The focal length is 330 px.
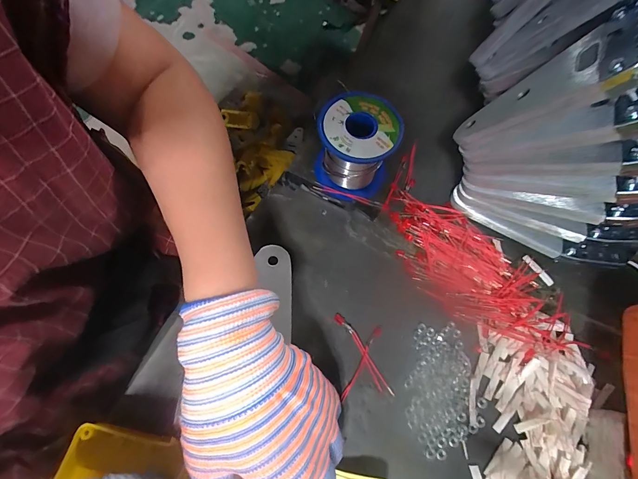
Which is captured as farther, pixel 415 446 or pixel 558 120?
pixel 415 446

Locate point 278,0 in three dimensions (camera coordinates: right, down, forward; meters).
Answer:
(-0.225, -1.318, 1.796)

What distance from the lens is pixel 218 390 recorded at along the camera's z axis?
153 mm

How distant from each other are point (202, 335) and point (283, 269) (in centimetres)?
11.1

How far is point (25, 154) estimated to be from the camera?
0.553 ft

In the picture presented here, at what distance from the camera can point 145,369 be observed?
0.798 ft

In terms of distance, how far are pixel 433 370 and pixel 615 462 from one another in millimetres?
117

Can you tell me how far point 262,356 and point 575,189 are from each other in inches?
9.07

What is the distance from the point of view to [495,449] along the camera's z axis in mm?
234

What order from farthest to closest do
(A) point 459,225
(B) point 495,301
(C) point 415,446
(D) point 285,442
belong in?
(A) point 459,225 → (B) point 495,301 → (C) point 415,446 → (D) point 285,442

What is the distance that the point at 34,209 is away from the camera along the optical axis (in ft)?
0.594

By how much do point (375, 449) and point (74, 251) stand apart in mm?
242

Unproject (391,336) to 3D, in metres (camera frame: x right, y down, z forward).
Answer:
(0.057, 0.076, 0.255)

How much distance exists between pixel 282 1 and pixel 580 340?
2.101m

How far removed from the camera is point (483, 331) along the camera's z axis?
10.11 inches

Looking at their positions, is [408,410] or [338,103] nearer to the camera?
[408,410]

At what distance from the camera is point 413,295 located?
0.878 ft

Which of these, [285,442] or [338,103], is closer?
[285,442]

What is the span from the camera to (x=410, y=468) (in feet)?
0.740

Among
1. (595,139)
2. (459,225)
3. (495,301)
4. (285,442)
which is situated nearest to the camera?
(285,442)

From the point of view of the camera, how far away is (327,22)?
5.383 ft

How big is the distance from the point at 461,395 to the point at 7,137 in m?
0.318

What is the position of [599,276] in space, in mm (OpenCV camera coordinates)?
(245, 32, 284)
